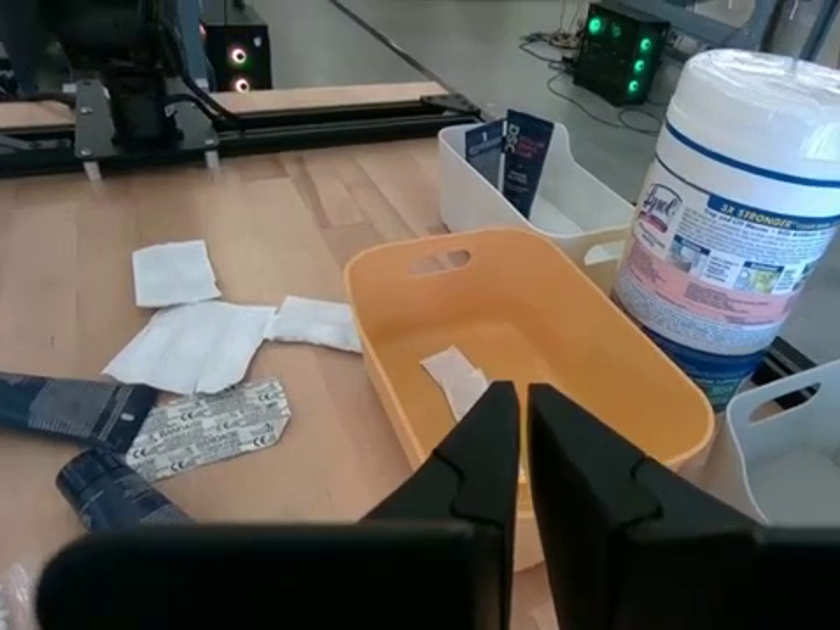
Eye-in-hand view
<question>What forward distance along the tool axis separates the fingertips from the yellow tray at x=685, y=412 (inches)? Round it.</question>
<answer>6in.</answer>
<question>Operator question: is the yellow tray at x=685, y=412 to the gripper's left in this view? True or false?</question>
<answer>False.</answer>
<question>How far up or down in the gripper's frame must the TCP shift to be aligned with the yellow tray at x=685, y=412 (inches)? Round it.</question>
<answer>Down: 4in.</answer>
